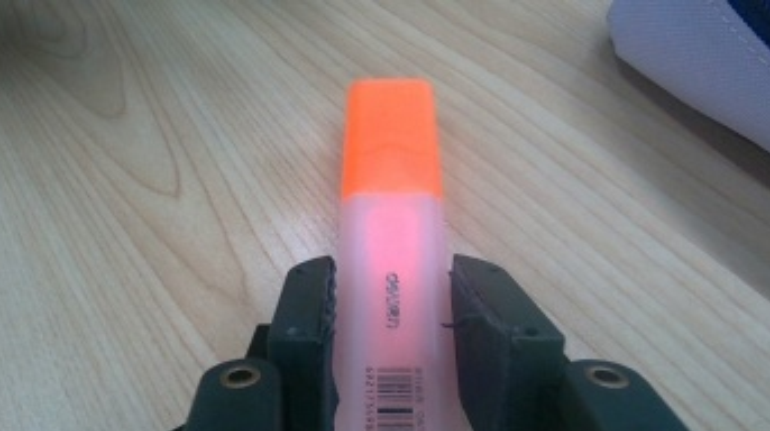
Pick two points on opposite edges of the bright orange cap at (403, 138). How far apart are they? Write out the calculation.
Real size: about 2.1 cm
Opposite edges: (346, 138), (436, 138)
Size in the image = 436 - 346 = 90 px
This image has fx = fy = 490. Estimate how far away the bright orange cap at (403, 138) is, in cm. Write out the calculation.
Distance = focal length * real size / size in the image = 490 * 2.1 / 90 = 11.4 cm
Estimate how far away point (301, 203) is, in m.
0.133
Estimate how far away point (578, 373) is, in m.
0.068
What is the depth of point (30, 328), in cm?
11.5
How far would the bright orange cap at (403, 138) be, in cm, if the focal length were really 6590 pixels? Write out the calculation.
Distance = focal length * real size / size in the image = 6590 * 2.1 / 90 = 153.8 cm
